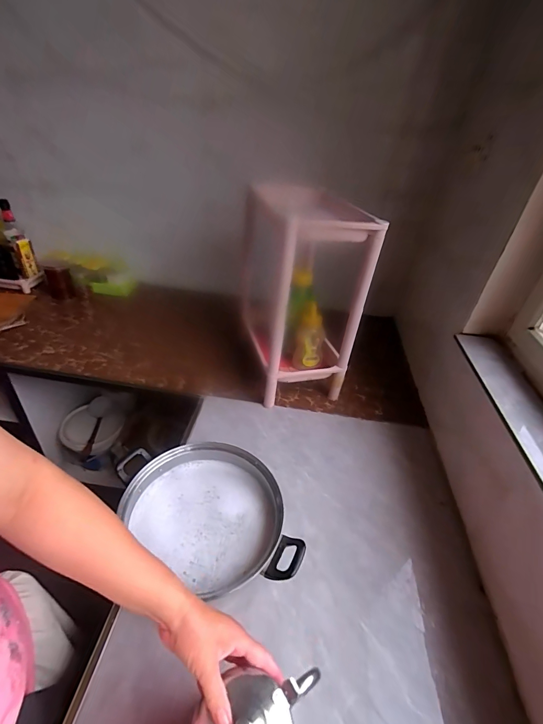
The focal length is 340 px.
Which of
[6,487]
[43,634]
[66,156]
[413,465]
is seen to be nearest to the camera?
[6,487]

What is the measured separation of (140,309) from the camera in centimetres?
116.5

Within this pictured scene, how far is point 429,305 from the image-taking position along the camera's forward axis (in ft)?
4.446

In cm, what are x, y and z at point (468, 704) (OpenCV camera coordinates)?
(27.1, 47.0, 46.6)

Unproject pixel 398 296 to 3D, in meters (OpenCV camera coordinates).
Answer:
(0.547, -0.282, 1.458)

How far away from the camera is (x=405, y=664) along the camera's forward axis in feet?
1.624

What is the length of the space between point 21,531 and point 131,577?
0.115 m

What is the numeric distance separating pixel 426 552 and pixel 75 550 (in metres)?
0.587

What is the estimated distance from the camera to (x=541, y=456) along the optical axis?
526mm

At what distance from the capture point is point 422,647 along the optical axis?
514mm

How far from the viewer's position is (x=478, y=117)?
827mm

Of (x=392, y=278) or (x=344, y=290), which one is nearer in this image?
(x=344, y=290)

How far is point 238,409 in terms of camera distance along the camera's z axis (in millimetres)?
877

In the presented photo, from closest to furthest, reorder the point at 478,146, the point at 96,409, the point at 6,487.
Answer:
the point at 6,487, the point at 478,146, the point at 96,409

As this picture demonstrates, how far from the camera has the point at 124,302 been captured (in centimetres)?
121.9

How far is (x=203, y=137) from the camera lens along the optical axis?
101.6 centimetres

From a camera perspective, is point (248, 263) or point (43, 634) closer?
point (43, 634)

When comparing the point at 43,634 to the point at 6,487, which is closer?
the point at 6,487

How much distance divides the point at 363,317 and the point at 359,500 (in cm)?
85.3

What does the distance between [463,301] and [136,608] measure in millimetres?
1322

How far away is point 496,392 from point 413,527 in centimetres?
30.7

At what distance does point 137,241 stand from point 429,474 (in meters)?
1.237

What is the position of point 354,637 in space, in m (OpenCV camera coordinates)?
(0.126, 0.419, 0.517)
